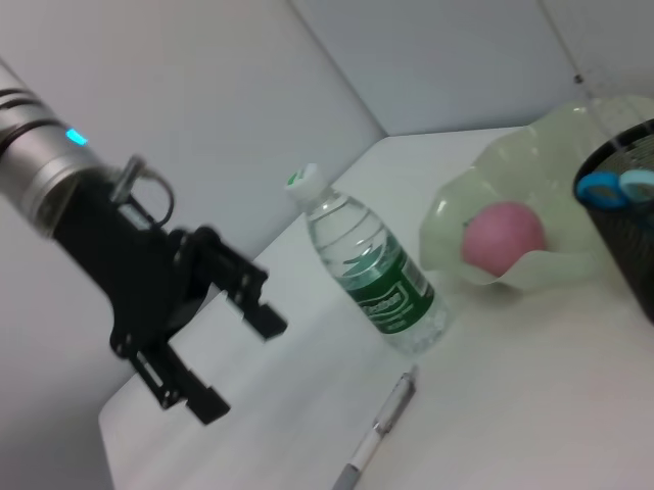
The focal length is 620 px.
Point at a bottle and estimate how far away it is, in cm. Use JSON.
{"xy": [373, 270], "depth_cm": 47.9}
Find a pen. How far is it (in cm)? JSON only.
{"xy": [380, 430], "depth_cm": 46.2}
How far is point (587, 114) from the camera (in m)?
0.539
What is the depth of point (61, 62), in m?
0.817
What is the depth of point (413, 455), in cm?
43.4
